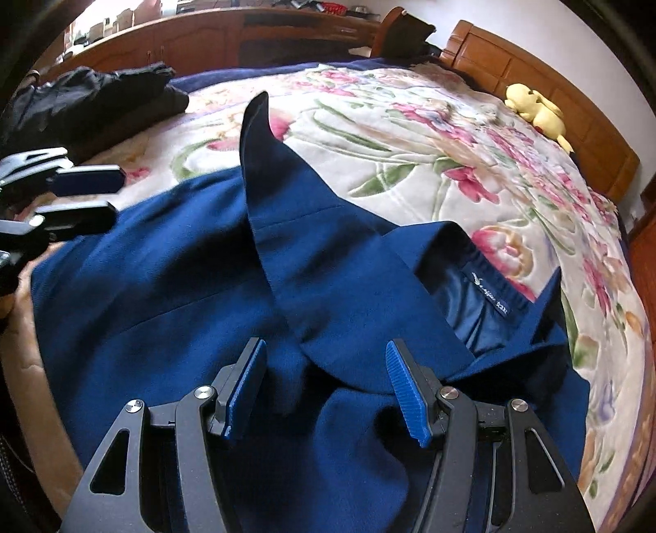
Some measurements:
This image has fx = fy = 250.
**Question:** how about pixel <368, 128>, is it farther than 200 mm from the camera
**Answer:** yep

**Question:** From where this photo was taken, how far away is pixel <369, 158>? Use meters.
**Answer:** 0.318 m

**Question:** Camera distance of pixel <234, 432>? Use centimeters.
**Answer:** 6.6 cm

